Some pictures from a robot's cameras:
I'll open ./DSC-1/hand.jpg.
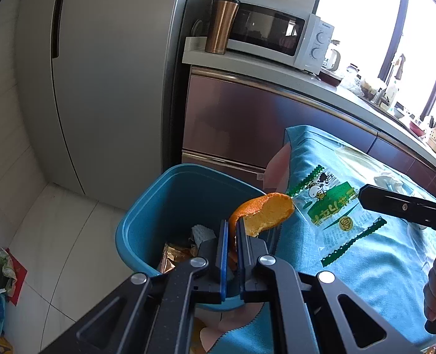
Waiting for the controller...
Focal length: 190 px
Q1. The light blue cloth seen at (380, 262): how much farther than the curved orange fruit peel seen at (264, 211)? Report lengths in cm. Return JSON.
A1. {"estimate_cm": 2.7}

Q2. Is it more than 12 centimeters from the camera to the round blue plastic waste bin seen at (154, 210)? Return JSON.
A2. {"estimate": true}

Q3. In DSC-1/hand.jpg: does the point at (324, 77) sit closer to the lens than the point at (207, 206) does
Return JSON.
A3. {"estimate": false}

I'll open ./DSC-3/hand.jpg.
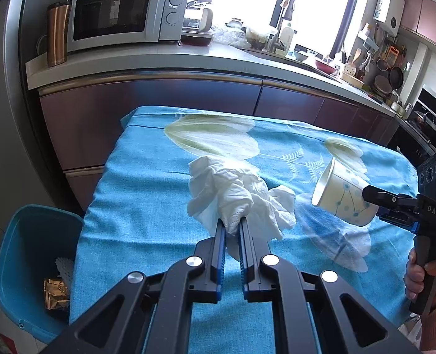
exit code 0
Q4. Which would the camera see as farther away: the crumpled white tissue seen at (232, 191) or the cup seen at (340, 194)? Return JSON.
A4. {"estimate": "cup"}

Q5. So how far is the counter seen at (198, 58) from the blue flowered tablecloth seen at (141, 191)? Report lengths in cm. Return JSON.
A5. {"estimate_cm": 41.5}

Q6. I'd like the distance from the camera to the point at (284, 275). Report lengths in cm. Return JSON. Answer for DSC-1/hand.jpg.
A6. {"estimate_cm": 6.8}

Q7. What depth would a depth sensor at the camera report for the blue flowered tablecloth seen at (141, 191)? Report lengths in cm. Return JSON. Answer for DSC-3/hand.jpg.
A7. {"estimate_cm": 20.6}

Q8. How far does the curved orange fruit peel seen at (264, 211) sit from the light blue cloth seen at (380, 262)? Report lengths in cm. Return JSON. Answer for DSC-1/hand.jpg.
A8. {"estimate_cm": 20.1}

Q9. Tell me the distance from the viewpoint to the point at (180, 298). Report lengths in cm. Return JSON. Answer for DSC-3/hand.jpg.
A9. {"estimate_cm": 5.7}

